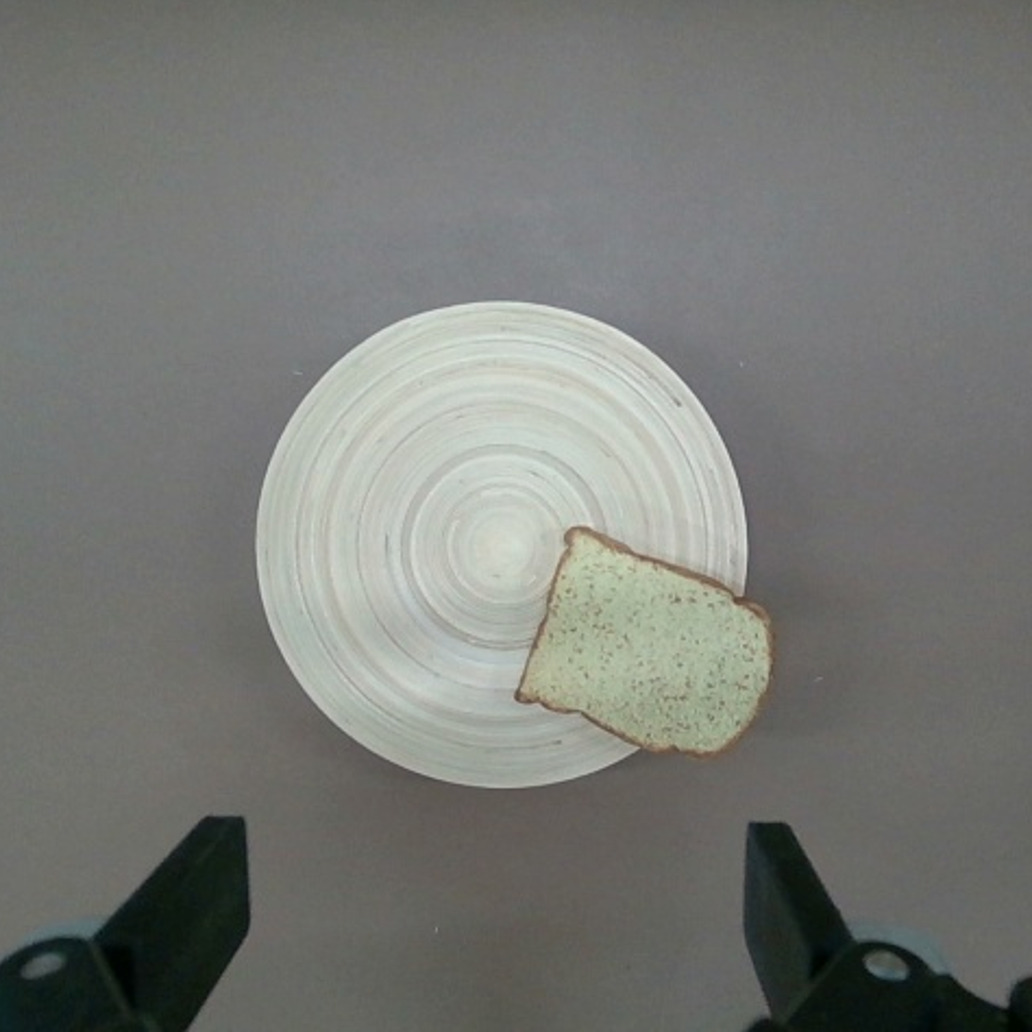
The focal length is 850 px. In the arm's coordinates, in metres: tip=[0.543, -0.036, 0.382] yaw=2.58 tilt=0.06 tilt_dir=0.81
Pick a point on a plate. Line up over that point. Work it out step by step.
Plate: at (440, 534)
Where the gripper would land: (544, 530)
Offset right in the image ≈ -0.067 m
Offset up in the image ≈ -0.002 m
Image right, in the arm's axes = (cos(yaw), sin(yaw)) = (cos(2.58), sin(2.58)) = (-0.846, 0.533)
Image up, in the arm's axes = (-sin(yaw), cos(yaw)) = (-0.533, -0.846)
Move = offset right × image right + offset up × image up = -0.067 × (-0.846, 0.533) + (-0.002) × (-0.533, -0.846) = (0.058, -0.034) m
New position = tip + move = (0.543, -0.036) + (0.058, -0.034) = (0.601, -0.070) m
Distance to move = √(0.058² + (-0.034)²) = 0.067 m
Lined up already (within 0.02 m)? 0.067 ≥ 0.02, so no
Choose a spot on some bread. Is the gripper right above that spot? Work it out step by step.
Bread: at (649, 647)
Where the gripper would land: (544, 530)
Offset right in the image ≈ 0.063 m
Offset up in the image ≈ -0.066 m
Image right, in the arm's axes = (cos(yaw), sin(yaw)) = (cos(2.58), sin(2.58)) = (-0.846, 0.533)
Image up, in the arm's axes = (-sin(yaw), cos(yaw)) = (-0.533, -0.846)
Move = offset right × image right + offset up × image up = 0.063 × (-0.846, 0.533) + (-0.066) × (-0.533, -0.846) = (-0.018, 0.089) m
New position = tip + move = (0.543, -0.036) + (-0.018, 0.089) = (0.525, 0.053) m
Distance to move = √((-0.018)² + 0.089²) = 0.091 m
Lined up (within 0.02 m)? 0.091 ≥ 0.02, so no
